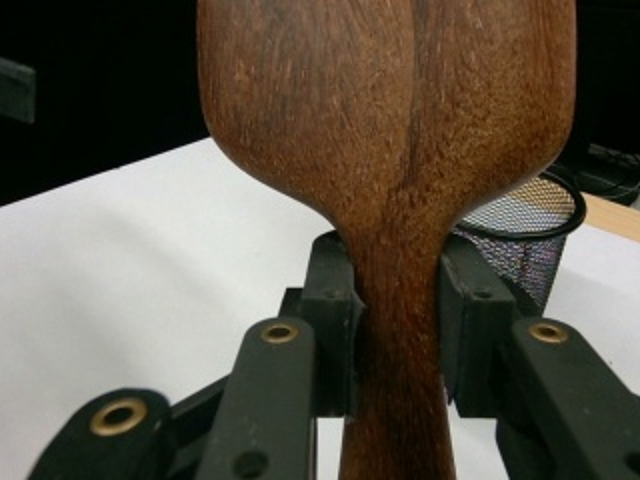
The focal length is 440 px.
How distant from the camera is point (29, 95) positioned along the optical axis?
21.0 centimetres

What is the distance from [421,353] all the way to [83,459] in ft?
0.193

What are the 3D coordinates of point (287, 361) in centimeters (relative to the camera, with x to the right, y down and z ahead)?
(-0.5, 1.8, 6.4)

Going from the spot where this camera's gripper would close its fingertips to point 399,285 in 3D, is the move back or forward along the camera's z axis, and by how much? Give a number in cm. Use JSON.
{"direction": "back", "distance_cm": 2.3}

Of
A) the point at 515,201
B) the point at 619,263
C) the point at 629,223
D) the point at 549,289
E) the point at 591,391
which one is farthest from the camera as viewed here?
the point at 629,223

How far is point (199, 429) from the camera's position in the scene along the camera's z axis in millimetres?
67

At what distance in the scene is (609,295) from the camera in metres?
0.301

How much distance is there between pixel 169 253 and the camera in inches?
14.75

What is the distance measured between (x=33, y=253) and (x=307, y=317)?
387 millimetres

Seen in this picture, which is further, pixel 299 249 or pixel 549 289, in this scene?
pixel 299 249

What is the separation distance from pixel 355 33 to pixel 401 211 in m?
0.036

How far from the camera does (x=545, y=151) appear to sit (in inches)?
3.38

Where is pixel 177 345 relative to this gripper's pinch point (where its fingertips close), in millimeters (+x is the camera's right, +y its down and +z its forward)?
(-110, 60, 179)

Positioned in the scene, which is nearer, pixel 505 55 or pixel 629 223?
pixel 505 55

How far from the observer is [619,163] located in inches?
67.93

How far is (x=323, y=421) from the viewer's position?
0.237m

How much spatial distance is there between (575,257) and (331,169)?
12.76 inches

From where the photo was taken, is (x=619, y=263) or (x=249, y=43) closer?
(x=249, y=43)

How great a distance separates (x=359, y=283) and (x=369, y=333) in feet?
0.034

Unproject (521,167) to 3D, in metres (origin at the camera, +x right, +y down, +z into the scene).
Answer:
(0.041, -0.015, 0.086)

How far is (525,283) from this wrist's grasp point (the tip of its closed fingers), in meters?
0.152

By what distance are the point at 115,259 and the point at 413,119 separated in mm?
343

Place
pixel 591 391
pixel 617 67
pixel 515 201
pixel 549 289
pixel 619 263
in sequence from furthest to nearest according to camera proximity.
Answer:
1. pixel 617 67
2. pixel 619 263
3. pixel 515 201
4. pixel 549 289
5. pixel 591 391

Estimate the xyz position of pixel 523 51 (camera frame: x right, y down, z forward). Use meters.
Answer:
(0.040, -0.037, 0.082)

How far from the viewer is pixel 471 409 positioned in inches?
2.96

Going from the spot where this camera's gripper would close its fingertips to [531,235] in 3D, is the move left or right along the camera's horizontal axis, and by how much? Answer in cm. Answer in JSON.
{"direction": "right", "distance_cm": 8.7}

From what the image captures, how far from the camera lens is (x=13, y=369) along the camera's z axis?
0.282 metres
